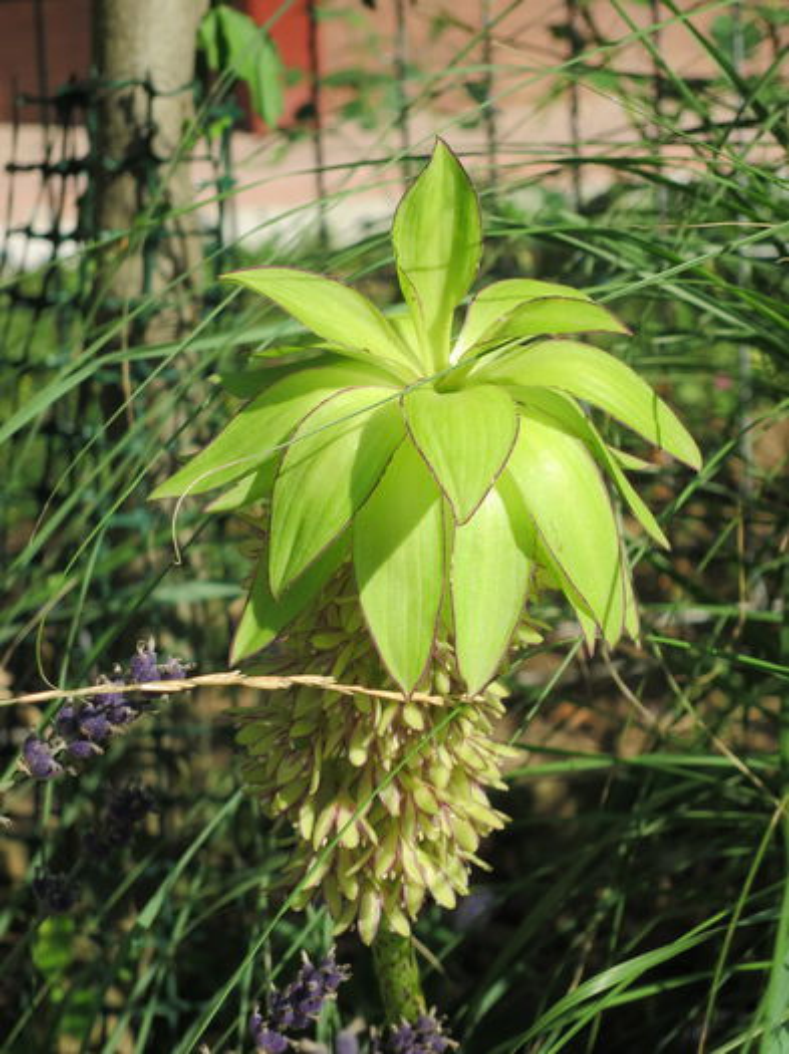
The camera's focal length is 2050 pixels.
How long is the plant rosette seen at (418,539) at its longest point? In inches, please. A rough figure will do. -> I'd put the plant rosette seen at (418,539) at 8 inches.
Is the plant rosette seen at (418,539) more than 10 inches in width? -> nope
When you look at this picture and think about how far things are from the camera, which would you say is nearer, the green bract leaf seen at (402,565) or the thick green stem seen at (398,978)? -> The green bract leaf, it seems.
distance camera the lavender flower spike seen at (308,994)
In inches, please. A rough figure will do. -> The depth is 24 inches.
